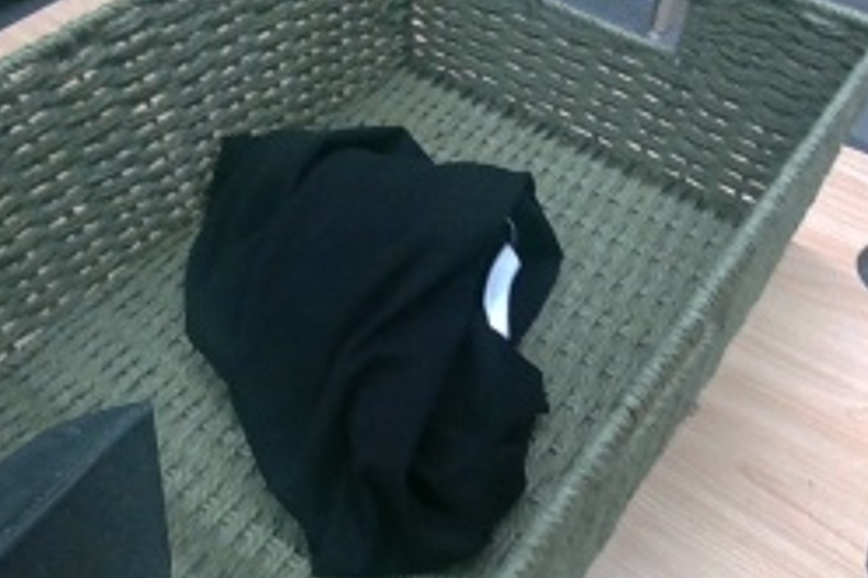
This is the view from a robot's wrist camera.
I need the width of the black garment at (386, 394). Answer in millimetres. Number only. 127
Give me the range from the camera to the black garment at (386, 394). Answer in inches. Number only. 10.7
